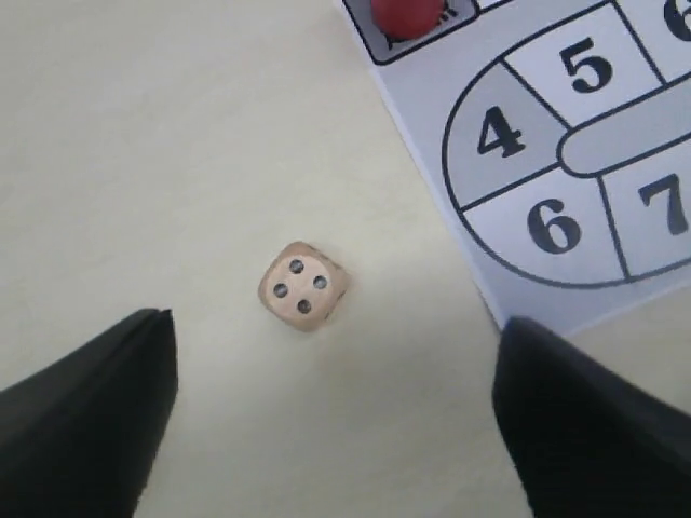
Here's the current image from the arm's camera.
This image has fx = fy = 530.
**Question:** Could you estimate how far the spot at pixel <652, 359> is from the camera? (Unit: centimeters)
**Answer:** Roughly 21.7 centimeters.

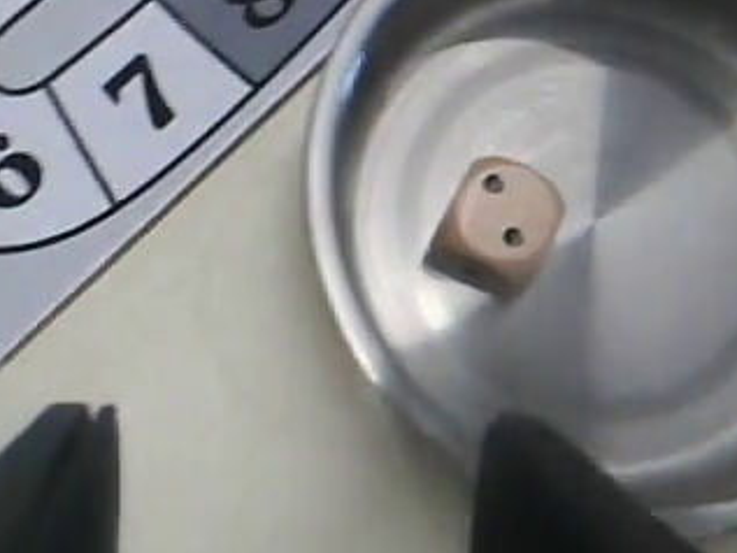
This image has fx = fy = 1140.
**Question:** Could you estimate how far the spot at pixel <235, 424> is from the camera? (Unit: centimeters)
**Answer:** Roughly 31.8 centimeters.

